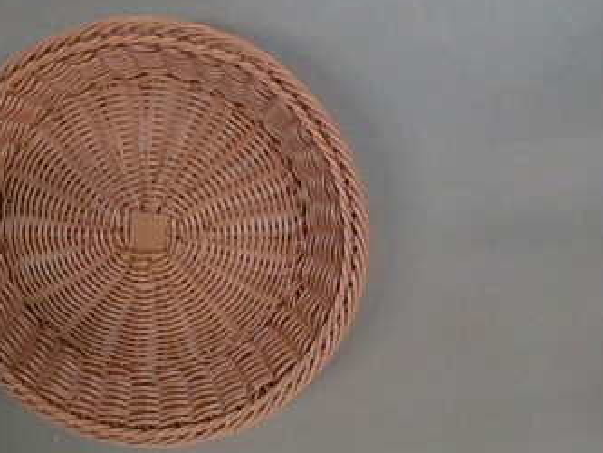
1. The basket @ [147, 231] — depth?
49.2 centimeters.
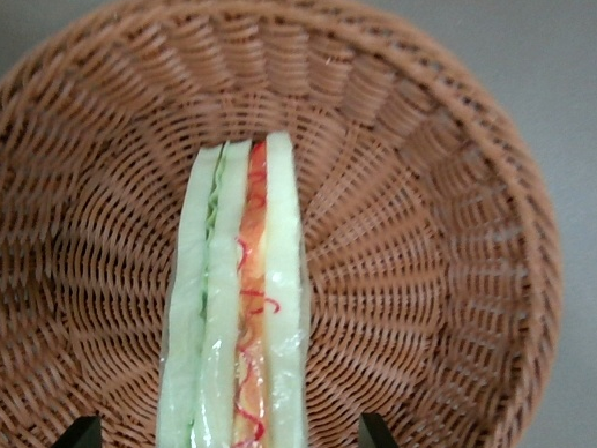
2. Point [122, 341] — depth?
24.6 centimeters.
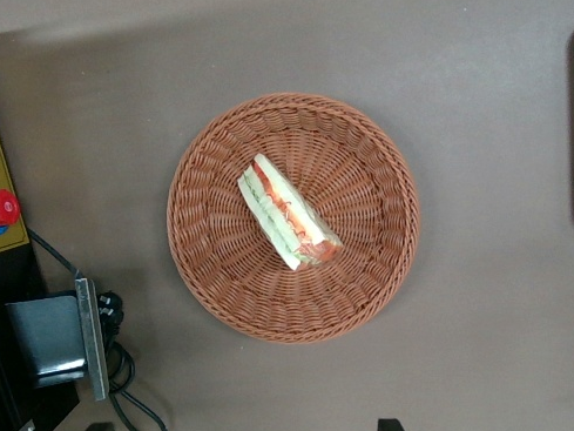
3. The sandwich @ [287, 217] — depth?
47.7 centimeters.
